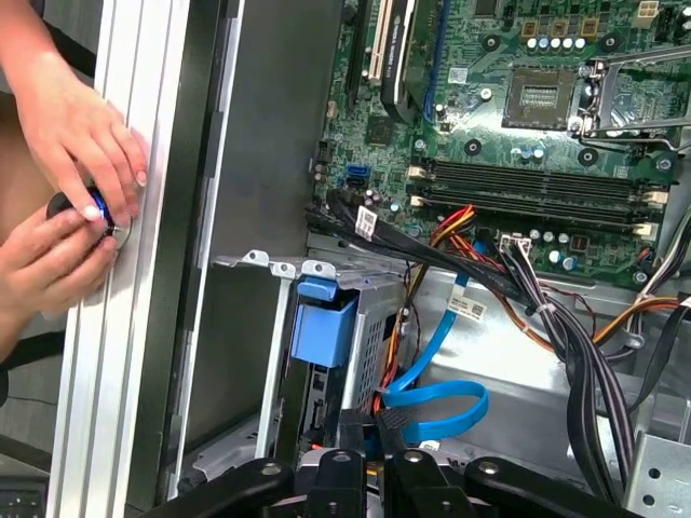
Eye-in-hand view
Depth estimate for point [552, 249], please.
I'd say 28.7 centimetres.
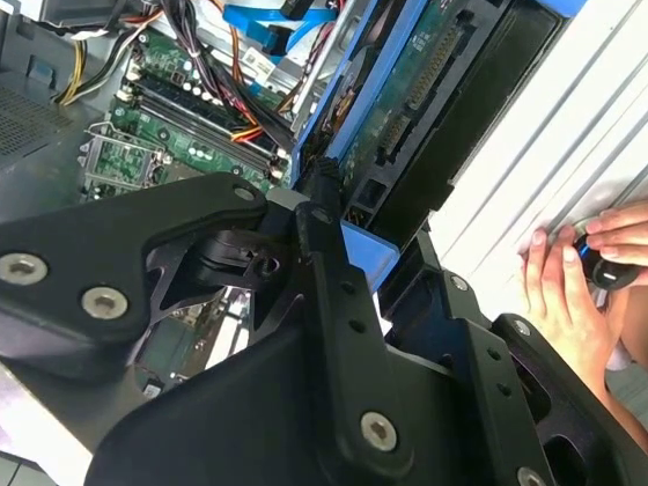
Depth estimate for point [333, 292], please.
I'd say 8.6 centimetres.
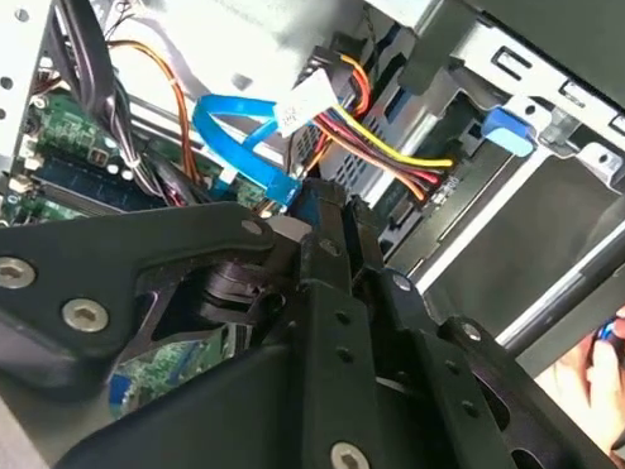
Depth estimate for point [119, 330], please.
I'd say 7.0 centimetres.
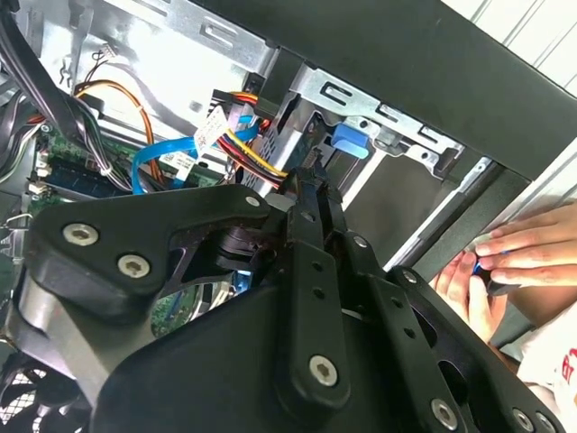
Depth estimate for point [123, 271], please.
I'd say 6.8 centimetres.
